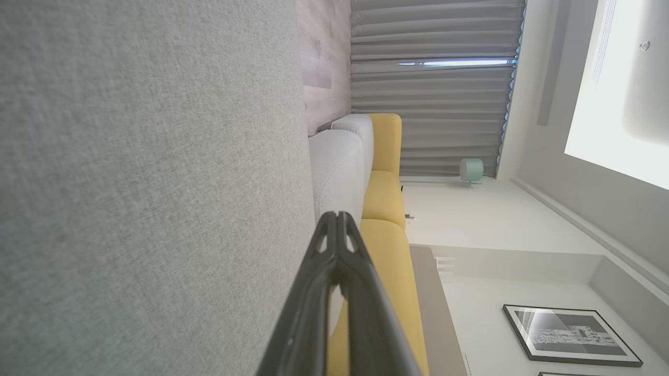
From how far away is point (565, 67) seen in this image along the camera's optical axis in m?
2.503

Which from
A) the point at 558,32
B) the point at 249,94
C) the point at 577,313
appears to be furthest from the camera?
the point at 558,32

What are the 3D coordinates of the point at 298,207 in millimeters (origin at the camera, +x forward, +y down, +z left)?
(312, 11, 43)

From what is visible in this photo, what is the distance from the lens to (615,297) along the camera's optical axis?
1.625 meters

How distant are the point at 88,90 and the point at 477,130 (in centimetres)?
385.9

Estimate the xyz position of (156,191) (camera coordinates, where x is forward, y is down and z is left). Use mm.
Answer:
(119, -3, 84)

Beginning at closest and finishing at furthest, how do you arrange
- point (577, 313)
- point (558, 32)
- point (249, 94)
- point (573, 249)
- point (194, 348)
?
1. point (194, 348)
2. point (249, 94)
3. point (577, 313)
4. point (573, 249)
5. point (558, 32)

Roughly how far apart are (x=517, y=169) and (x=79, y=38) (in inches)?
162.07

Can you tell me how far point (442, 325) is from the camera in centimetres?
129.8

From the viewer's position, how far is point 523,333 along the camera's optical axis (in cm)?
146.2

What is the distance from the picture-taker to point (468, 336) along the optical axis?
4.946 feet

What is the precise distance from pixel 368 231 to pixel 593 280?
1.794 meters

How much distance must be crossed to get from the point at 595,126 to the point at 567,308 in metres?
1.717

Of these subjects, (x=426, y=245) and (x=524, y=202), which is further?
(x=524, y=202)

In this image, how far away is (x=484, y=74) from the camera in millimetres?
3055

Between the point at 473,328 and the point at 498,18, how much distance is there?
3.308 metres

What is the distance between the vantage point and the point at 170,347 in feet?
0.427

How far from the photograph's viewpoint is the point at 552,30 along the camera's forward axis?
106.50 inches

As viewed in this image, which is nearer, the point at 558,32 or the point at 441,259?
the point at 441,259

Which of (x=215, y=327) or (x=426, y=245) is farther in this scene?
(x=426, y=245)

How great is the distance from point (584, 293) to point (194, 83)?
8.589 feet

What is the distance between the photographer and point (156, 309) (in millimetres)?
121

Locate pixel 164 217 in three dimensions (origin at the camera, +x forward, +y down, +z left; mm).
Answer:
(124, 9, 83)
